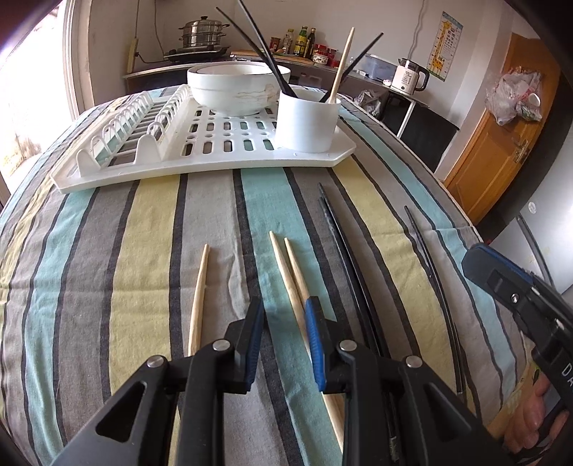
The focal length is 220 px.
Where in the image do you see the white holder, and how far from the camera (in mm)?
[307, 121], 196 mm

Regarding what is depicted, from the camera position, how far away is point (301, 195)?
19.7 cm

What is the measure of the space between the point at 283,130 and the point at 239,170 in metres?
0.068

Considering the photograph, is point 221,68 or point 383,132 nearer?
point 221,68

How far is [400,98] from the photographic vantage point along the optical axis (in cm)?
117.6

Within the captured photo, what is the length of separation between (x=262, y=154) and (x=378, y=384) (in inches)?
8.41

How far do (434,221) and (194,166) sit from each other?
0.883 feet

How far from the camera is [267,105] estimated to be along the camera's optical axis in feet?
0.898

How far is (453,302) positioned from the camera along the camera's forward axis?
155 millimetres

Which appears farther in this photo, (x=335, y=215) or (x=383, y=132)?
(x=383, y=132)

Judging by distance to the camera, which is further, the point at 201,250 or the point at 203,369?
the point at 201,250

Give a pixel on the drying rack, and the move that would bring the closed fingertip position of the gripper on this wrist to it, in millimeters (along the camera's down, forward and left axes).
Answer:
[201,157], offset (-123, 66, 81)

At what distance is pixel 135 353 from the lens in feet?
0.317

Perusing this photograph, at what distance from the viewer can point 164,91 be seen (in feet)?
1.210

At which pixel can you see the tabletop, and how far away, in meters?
(125,251), 0.134 meters

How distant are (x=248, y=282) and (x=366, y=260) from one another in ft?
0.305

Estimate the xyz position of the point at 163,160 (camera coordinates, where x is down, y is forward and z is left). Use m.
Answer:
(-0.088, 0.189, 0.122)

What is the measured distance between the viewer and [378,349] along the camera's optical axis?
123 millimetres

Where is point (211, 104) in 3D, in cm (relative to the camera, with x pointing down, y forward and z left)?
(-19.5, 24.6, 9.9)

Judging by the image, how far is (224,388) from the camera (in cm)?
6.4
